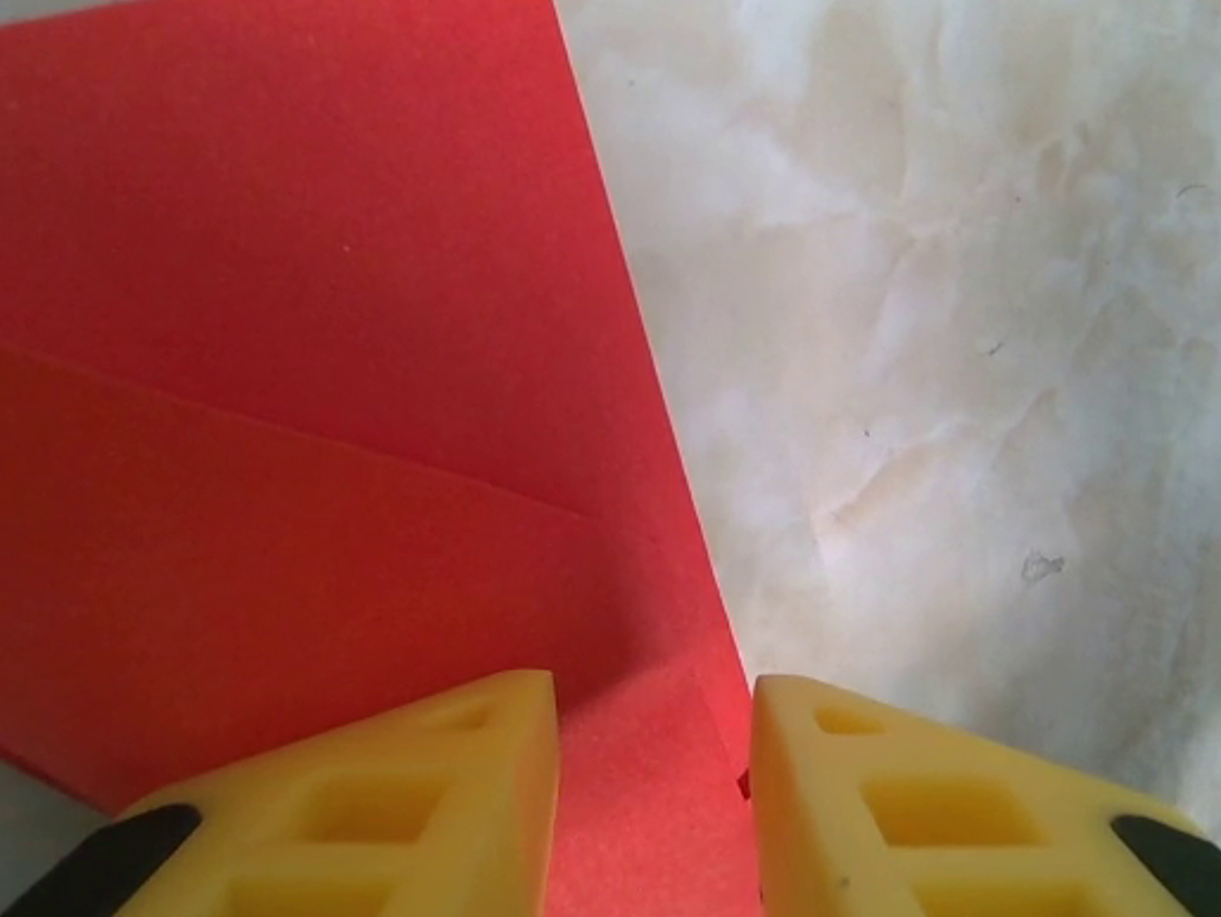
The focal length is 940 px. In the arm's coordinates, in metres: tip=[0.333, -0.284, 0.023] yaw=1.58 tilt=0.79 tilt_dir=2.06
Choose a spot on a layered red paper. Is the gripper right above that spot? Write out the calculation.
Layered red paper: at (290, 438)
Going straight down, the gripper lands at: (623, 697)
Offset right in the picture ≈ -0.033 m
Offset up in the picture ≈ 0.030 m
Picture right, in the arm's axes = (cos(yaw), sin(yaw)) = (cos(1.58), sin(1.58)) = (-0.009, 1.000)
Picture up, in the arm's axes = (-sin(yaw), cos(yaw)) = (-1.000, -0.009)
Move = offset right × picture right + offset up × picture up = -0.033 × (-0.009, 1.000) + 0.030 × (-1.000, -0.009) = (-0.030, -0.033) m
Goal = tip + move = (0.333, -0.284) + (-0.030, -0.033) = (0.303, -0.317) m
Distance to move = √((-0.030)² + (-0.033)²) = 0.045 m
Lined up (within 0.02 m)? 0.045 ≥ 0.02, so no
